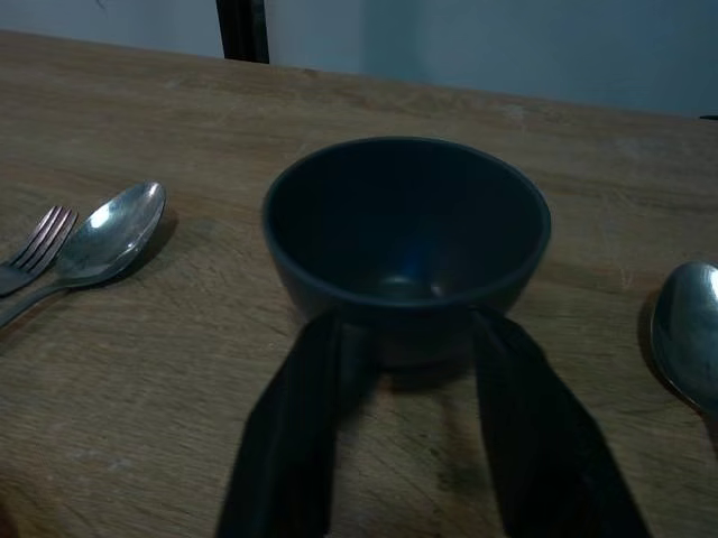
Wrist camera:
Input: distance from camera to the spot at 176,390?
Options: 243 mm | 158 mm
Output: 158 mm
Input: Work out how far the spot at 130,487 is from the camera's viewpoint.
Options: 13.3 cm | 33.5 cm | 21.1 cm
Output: 13.3 cm
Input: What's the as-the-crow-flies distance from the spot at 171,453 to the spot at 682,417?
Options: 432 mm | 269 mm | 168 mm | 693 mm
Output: 168 mm
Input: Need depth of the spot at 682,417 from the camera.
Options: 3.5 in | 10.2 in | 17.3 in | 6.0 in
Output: 6.0 in
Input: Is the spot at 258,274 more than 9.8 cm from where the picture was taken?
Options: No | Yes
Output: Yes
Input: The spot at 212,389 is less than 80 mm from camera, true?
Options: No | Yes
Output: No
